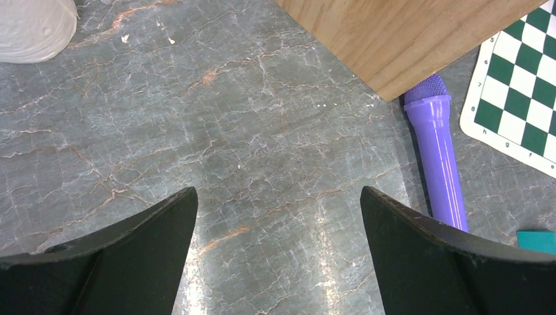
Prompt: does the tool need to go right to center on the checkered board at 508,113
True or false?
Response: True

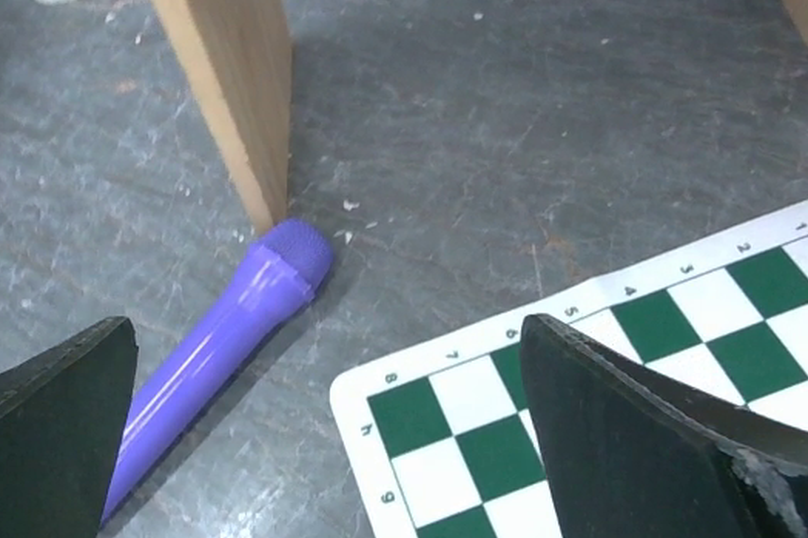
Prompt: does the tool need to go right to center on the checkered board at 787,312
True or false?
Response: True

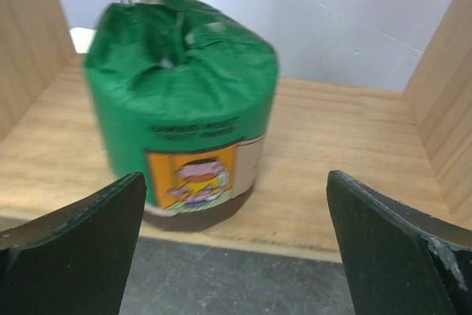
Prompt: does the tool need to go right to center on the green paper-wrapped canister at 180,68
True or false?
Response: False

